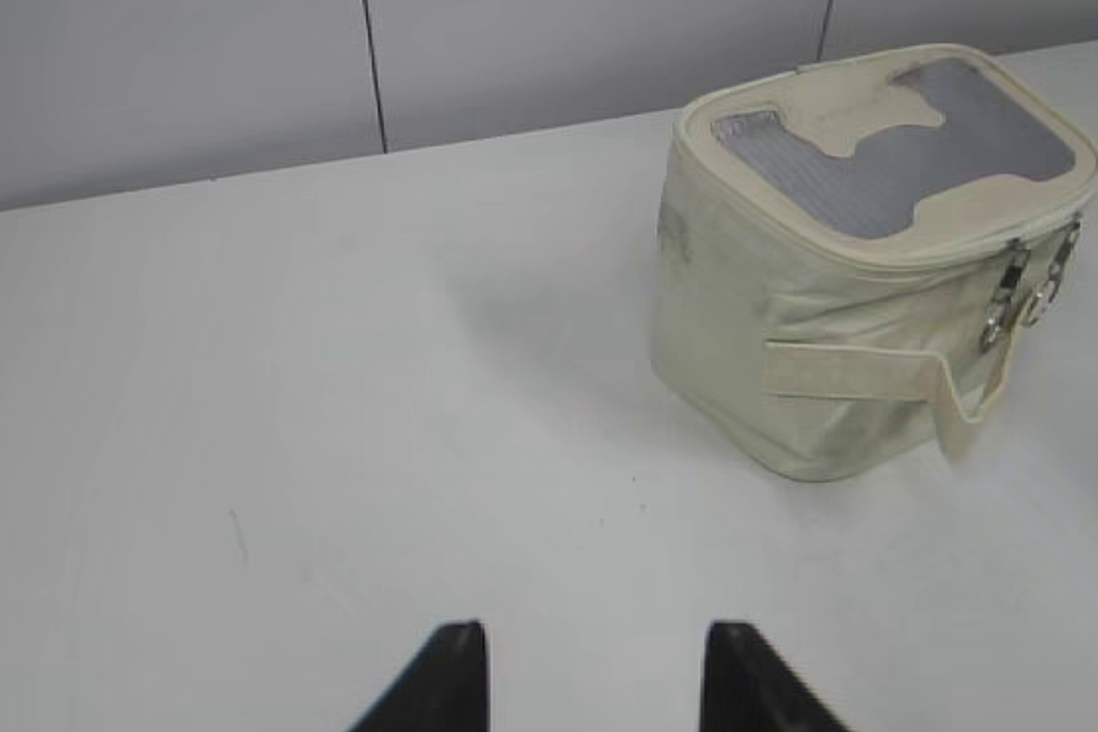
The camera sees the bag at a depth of 381 mm.
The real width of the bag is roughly 177 mm.
